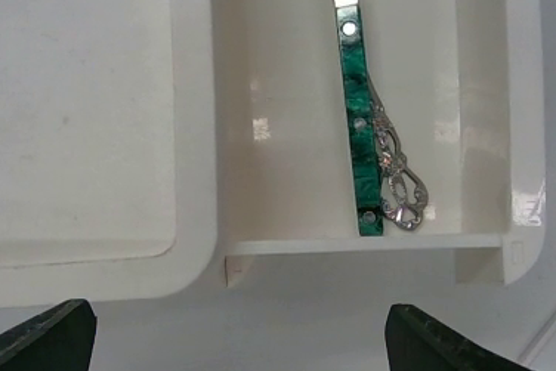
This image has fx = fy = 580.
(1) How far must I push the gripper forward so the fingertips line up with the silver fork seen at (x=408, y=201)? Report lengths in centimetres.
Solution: 11.7
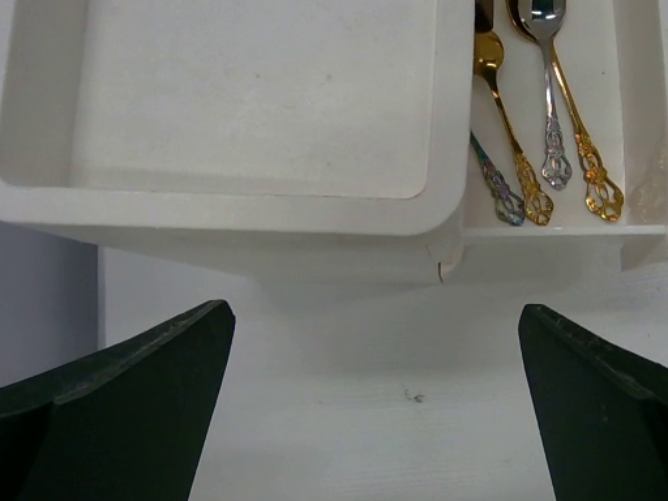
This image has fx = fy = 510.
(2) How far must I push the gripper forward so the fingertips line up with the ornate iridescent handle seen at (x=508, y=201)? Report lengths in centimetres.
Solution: 17.4
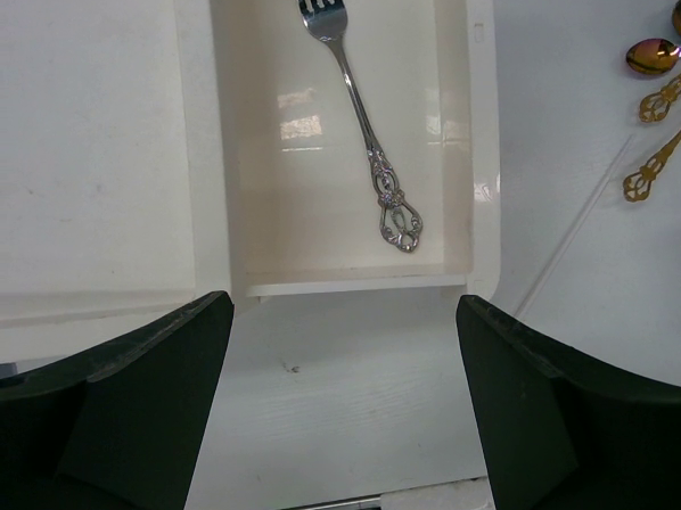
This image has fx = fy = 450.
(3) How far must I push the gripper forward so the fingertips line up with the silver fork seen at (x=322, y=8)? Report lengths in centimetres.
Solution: 19.9
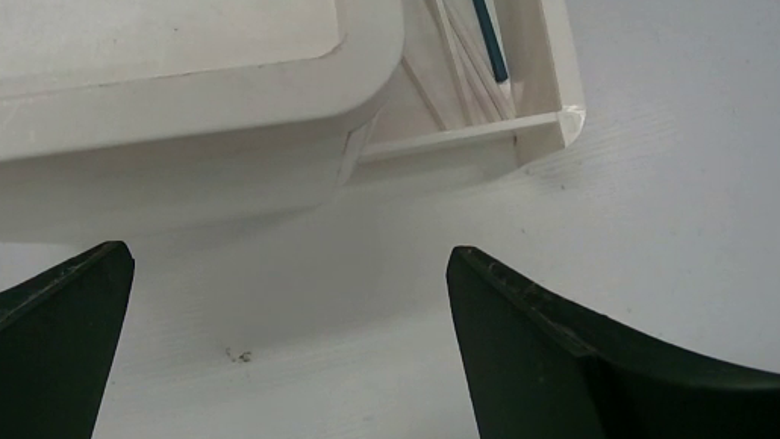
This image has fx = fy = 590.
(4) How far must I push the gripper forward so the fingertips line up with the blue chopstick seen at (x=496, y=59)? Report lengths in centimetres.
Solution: 23.2
